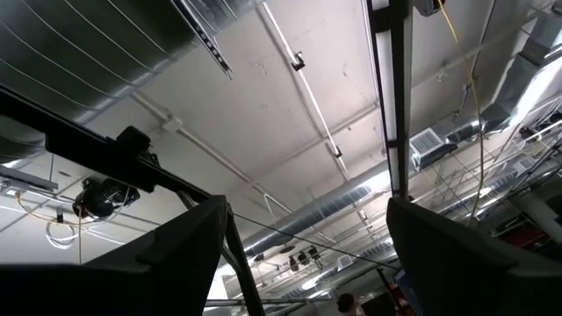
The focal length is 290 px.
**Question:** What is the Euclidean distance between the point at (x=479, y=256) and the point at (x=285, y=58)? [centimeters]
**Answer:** That's roughly 238.5 centimeters.

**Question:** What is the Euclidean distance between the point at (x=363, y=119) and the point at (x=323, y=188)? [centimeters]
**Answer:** That's roughly 139.5 centimeters.

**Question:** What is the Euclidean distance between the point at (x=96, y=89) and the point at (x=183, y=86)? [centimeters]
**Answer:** That's roughly 85.4 centimeters.

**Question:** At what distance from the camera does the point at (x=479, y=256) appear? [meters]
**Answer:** Maybe 0.064 meters.

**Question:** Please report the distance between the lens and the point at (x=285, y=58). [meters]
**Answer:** Estimated at 2.296 meters.

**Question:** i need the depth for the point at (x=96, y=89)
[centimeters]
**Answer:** Depth: 136.6 centimeters.

